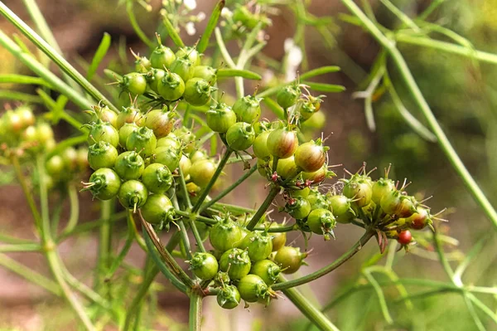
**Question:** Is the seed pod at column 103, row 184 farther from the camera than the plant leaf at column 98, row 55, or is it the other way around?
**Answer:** The plant leaf.

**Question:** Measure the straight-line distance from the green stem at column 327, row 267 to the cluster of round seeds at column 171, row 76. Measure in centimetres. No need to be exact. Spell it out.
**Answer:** Four centimetres.

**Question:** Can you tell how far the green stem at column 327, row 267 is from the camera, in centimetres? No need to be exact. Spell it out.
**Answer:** Eleven centimetres.

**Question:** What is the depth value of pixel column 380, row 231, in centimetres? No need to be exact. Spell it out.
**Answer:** Eleven centimetres.

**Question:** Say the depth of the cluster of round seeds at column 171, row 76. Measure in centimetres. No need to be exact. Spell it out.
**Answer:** Eleven centimetres.

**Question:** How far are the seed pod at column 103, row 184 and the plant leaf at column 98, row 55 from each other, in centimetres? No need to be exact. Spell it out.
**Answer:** Four centimetres.

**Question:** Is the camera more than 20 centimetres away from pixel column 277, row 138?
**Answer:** No.

